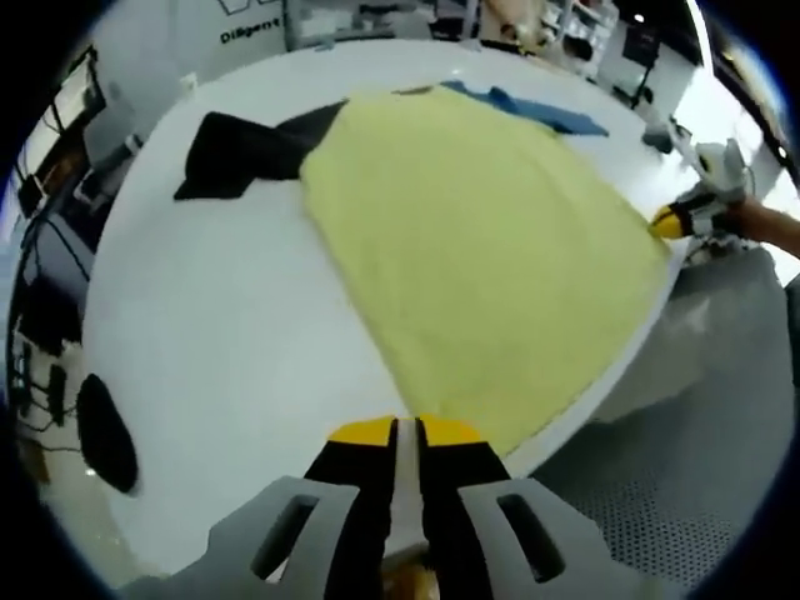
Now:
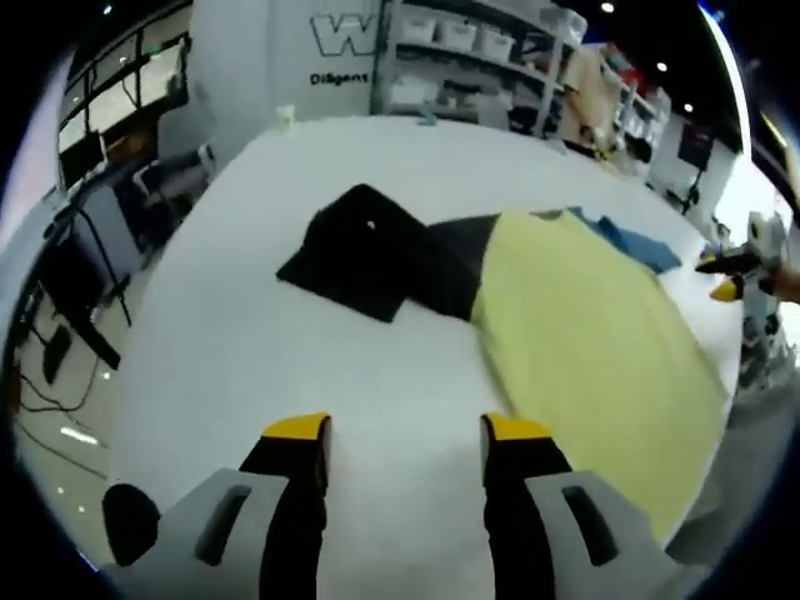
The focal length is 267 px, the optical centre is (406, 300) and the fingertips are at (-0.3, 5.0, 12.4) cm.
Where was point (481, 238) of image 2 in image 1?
[327, 121]
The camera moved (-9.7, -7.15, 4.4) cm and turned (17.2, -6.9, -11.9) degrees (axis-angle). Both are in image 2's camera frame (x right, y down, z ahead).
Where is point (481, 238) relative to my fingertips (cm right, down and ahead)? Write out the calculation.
Same point in image 1: (327, 121)
Lens distortion: too large to triangulate
Estimated depth ≈ 25.9 cm
Right of the camera ≈ 7.7 cm
Down from the camera ≈ -6.4 cm
From the fingertips = (right, down, depth) − fingertips = (7.7, -6.4, 25.9) − (-0.3, 5.0, 12.4) = (8.0, -11.4, 13.5) cm
Is that point where the fingertips would close? no
